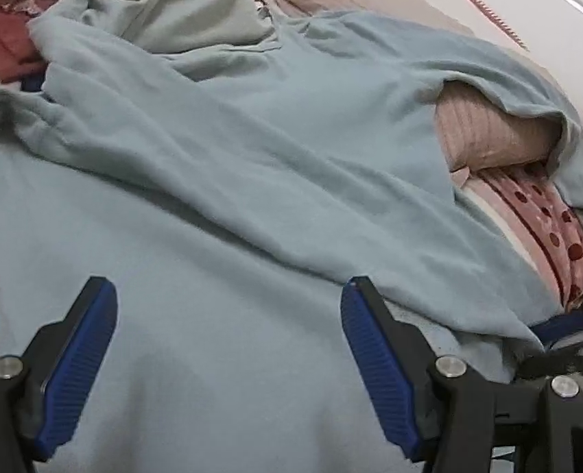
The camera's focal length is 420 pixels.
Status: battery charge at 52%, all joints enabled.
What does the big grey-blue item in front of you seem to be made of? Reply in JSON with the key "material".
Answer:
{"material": "fabric"}
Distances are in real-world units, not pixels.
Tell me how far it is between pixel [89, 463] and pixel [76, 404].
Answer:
~7.3 cm
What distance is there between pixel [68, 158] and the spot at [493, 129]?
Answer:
~37.9 cm
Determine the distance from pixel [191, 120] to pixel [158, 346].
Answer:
~15.0 cm
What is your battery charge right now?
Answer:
52%
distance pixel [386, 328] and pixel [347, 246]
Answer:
~15.1 cm
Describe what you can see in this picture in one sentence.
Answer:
A large piece of grey-blue cloth is spread out with folds across it, with patterned and pinkish fabrics behind it and black and blue gripper fingers in the foreground.
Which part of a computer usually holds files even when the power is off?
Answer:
The storage drive
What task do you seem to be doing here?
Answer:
I seem to be handling or folding a piece of cloth.
